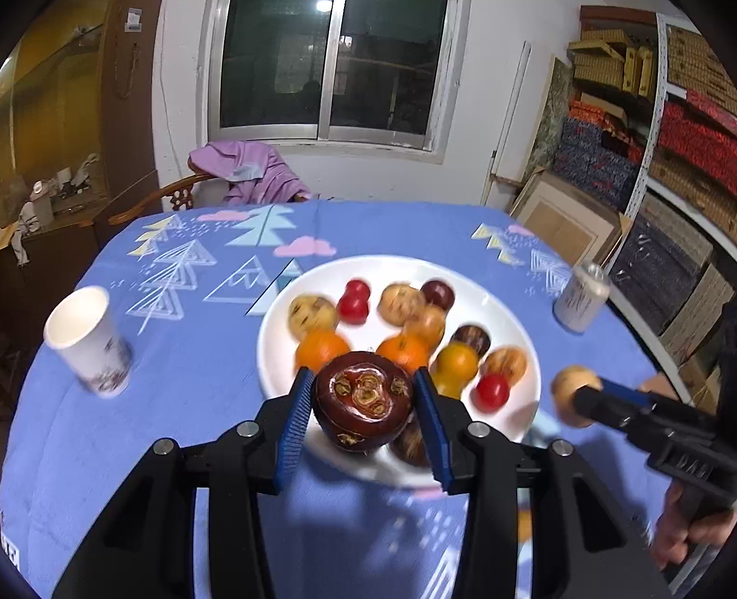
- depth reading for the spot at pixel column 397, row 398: 0.102 meters
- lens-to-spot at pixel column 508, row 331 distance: 0.281 meters
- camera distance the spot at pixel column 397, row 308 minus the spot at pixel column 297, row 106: -0.836 meters
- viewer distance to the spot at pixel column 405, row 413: 0.102 meters
